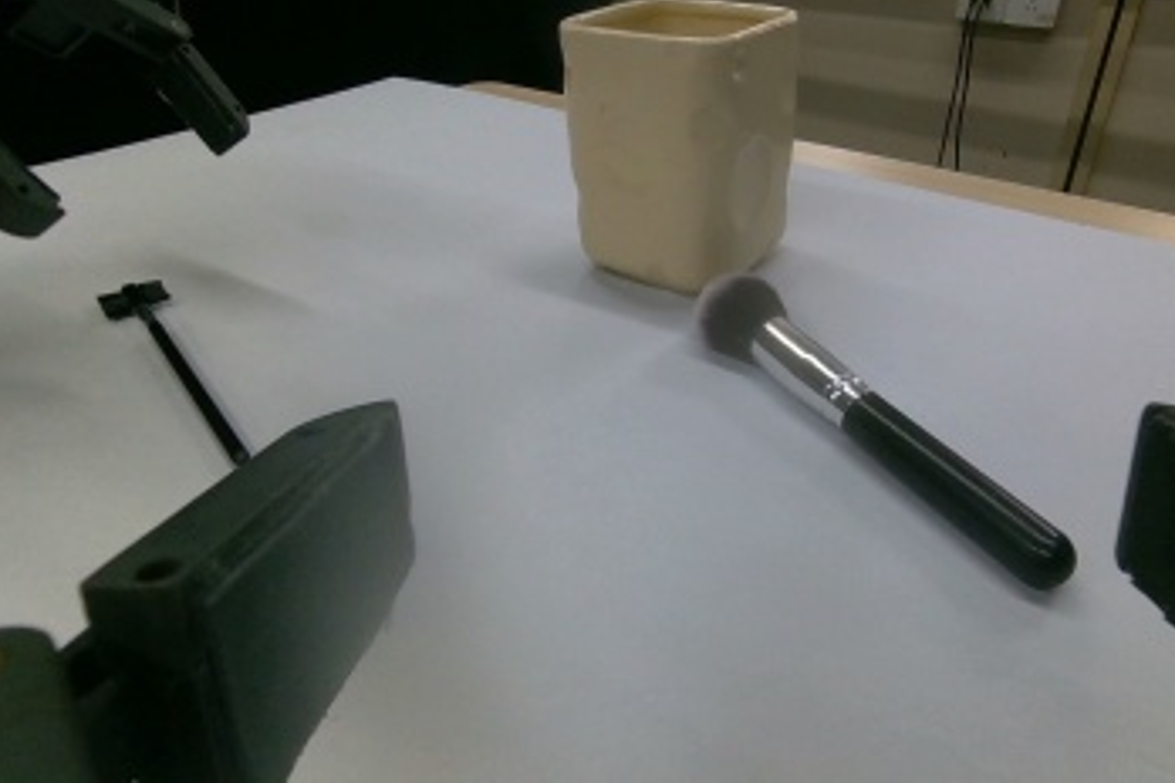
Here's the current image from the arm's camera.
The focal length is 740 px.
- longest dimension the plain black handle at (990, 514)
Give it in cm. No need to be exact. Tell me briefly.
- About 8 cm, I think.
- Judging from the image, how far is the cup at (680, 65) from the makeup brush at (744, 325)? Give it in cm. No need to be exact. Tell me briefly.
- Somewhere around 10 cm.
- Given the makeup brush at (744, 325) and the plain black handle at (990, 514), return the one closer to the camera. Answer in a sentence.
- The plain black handle is closest.
